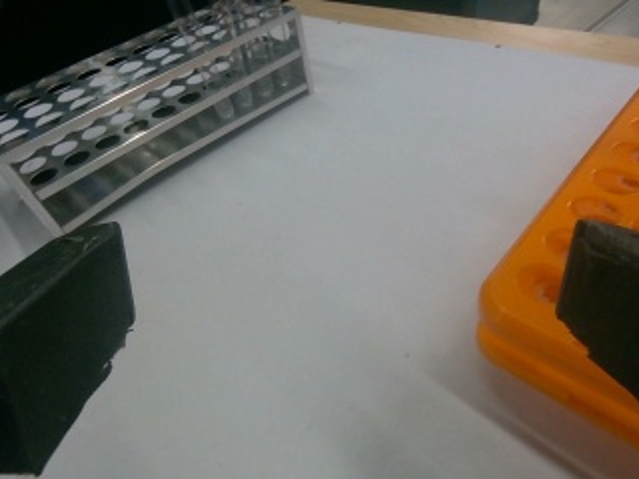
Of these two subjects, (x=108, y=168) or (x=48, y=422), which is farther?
(x=108, y=168)

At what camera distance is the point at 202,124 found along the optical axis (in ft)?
1.100

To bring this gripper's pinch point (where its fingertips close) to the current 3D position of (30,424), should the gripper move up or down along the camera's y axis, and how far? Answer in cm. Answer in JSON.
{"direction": "down", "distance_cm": 1.9}

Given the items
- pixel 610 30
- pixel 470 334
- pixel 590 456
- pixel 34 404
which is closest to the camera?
pixel 34 404

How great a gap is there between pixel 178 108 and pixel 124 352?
0.593 feet

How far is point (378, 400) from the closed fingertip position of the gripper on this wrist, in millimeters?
95

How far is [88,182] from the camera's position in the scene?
0.974 ft

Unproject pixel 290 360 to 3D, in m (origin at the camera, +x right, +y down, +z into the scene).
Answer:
(-0.014, 0.057, 0.204)

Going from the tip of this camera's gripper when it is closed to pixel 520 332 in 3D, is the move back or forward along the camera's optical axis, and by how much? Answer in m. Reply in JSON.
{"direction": "forward", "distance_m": 0.034}

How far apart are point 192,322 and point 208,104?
174 millimetres

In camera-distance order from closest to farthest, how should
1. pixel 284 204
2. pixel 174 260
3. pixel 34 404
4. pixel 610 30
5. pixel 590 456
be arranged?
pixel 34 404 < pixel 590 456 < pixel 174 260 < pixel 284 204 < pixel 610 30

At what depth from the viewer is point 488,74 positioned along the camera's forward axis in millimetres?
363

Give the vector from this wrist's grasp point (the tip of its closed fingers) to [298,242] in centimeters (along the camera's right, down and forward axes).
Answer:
(-2.0, -0.5, 14.7)

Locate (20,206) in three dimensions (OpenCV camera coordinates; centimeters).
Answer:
(-23.9, -2.6, 34.1)

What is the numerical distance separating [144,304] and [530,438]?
0.200 m

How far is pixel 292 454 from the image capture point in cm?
17.4

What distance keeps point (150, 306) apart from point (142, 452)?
8.2 cm

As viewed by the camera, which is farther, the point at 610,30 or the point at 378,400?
the point at 610,30

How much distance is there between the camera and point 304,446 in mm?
175

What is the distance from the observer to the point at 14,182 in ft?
0.852

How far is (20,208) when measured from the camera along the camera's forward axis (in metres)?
0.340

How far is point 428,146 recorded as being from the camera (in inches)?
12.00

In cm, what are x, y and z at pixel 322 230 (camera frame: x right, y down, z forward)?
(0.2, -0.6, 26.3)

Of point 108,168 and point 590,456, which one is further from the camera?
point 108,168

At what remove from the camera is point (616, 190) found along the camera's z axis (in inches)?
7.08

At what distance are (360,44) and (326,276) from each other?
0.314 metres

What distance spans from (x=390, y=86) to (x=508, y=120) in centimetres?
10.9
